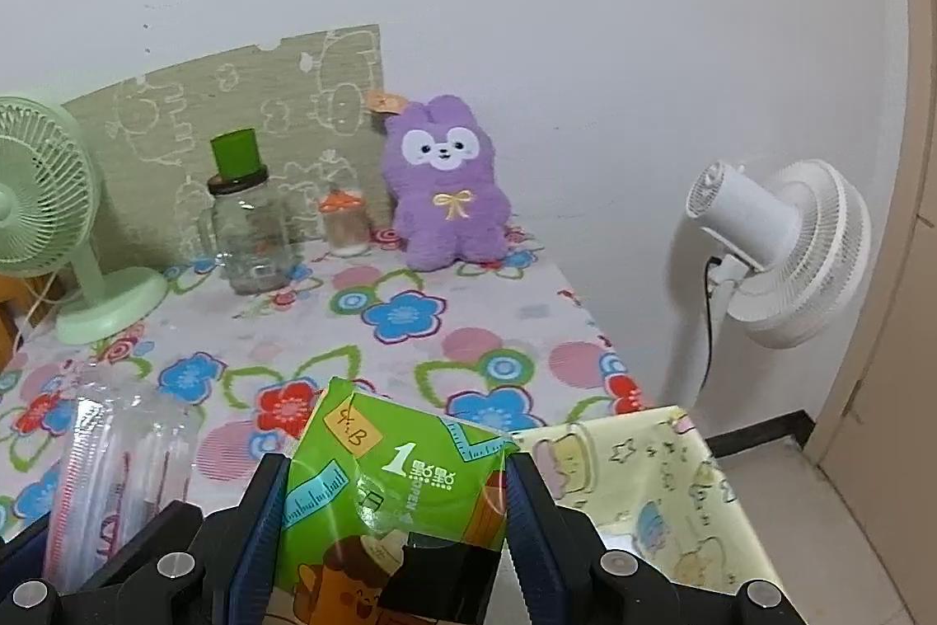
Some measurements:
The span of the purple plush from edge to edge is 12.0 centimetres.
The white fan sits 51.5 centimetres from the camera.
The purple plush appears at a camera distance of 54.9 centimetres.
